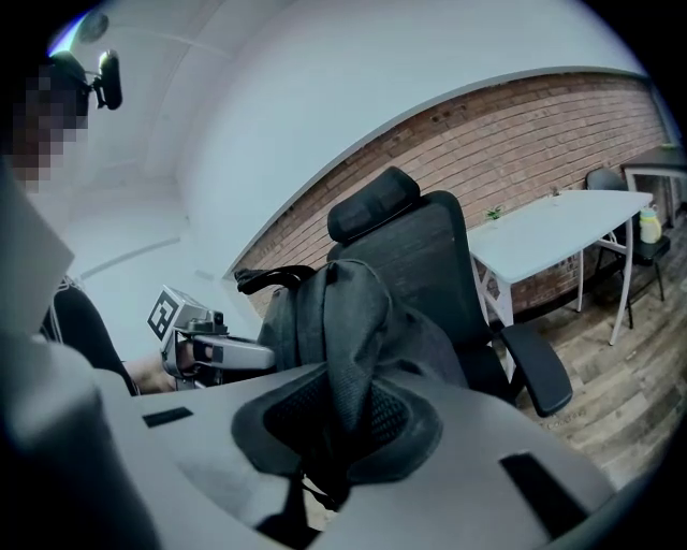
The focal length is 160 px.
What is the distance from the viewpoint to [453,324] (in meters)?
0.477

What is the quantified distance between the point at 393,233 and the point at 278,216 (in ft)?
2.975

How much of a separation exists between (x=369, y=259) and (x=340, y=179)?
0.620 metres

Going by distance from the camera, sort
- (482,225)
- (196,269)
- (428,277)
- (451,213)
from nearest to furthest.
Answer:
1. (451,213)
2. (428,277)
3. (482,225)
4. (196,269)

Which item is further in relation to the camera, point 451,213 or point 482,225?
point 482,225

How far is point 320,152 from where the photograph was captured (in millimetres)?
767

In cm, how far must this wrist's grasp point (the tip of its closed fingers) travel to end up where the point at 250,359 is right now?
10.0

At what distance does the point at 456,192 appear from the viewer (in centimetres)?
70.6

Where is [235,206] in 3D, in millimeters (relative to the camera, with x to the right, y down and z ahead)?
(-892, -578, 1127)

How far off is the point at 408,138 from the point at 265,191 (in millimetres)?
949

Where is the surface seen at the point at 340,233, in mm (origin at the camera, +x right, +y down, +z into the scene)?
(-14, -164, 601)

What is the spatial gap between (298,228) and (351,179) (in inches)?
19.87

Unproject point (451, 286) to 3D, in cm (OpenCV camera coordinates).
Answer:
(34.1, 2.9, 46.3)

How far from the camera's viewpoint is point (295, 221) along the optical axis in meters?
1.125

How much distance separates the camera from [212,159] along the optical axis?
1037 millimetres

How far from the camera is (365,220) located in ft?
1.859

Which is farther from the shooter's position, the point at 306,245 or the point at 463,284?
the point at 306,245

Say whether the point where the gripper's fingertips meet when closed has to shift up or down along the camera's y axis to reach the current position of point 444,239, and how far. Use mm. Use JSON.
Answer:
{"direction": "up", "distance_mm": 171}

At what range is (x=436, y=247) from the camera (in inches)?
18.52

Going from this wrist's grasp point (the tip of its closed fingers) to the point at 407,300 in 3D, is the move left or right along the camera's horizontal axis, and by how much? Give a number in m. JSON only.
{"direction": "right", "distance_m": 0.231}

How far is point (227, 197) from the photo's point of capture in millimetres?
1122

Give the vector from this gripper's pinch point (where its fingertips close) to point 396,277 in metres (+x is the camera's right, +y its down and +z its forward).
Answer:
(0.192, -0.051, 0.452)

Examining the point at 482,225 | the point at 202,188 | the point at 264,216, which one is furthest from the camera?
the point at 202,188

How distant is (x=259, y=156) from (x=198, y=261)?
137.4 cm

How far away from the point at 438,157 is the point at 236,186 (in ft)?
4.599

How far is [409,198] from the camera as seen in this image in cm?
46.3

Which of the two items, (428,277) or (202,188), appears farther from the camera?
(202,188)
